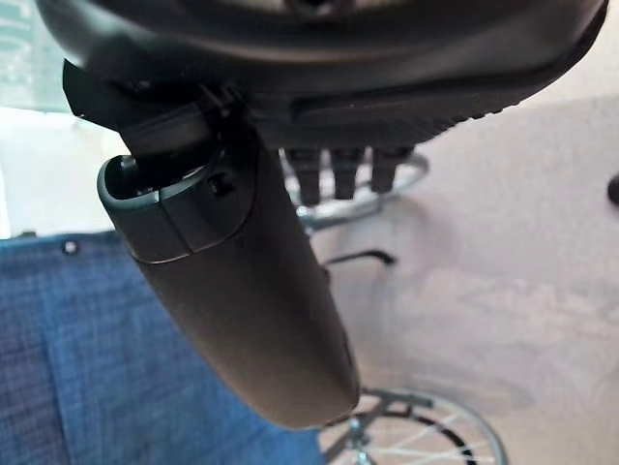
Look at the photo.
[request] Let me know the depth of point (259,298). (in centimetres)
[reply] 6.3 centimetres.
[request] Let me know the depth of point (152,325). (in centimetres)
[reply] 37.4 centimetres.
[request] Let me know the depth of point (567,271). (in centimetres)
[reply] 49.3 centimetres.
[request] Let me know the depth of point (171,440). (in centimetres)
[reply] 36.0 centimetres.
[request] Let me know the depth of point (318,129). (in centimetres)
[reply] 7.5 centimetres.
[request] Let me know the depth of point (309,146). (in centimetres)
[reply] 8.4 centimetres.
